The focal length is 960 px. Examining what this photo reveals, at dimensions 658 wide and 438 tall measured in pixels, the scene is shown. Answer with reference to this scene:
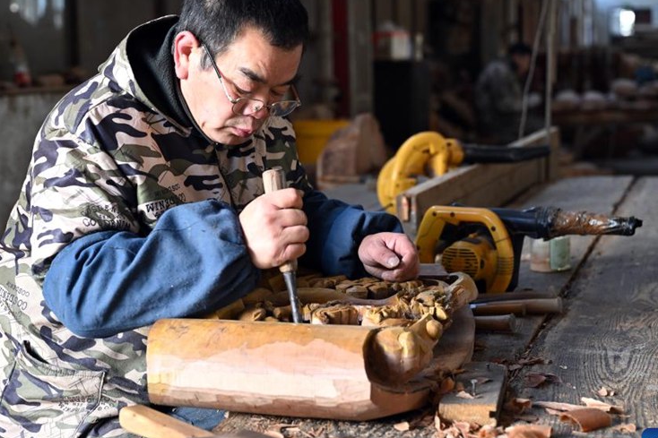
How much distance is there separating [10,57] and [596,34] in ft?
90.9

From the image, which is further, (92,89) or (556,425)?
(92,89)

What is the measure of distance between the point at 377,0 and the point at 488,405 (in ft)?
35.4

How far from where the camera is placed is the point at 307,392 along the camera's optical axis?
1561mm

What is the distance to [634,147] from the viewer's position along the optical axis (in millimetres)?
15210

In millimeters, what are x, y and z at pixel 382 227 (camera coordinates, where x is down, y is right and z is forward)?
(20, 129, 2345)

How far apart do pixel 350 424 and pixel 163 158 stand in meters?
0.66

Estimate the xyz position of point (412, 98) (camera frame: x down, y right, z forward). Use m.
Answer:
(-1.29, 0.90, 10.38)

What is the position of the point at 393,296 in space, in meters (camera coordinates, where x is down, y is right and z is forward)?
(0.16, 0.13, 1.97)

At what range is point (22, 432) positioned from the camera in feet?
6.16

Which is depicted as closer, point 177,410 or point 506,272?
point 177,410

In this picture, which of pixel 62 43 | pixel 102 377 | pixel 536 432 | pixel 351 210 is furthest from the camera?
pixel 62 43

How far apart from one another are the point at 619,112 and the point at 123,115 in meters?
10.7

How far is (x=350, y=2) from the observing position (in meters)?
10.0

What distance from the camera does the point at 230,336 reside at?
1.62 metres

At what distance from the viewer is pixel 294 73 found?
1.95 meters

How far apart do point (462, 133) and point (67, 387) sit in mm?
10515

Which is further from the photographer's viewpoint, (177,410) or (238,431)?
(177,410)

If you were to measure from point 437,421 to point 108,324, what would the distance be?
23.6 inches

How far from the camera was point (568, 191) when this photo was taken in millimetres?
4566

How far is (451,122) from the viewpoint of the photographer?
12233mm

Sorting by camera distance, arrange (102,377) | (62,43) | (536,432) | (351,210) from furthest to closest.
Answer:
(62,43)
(351,210)
(102,377)
(536,432)

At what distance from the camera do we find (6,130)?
203 inches
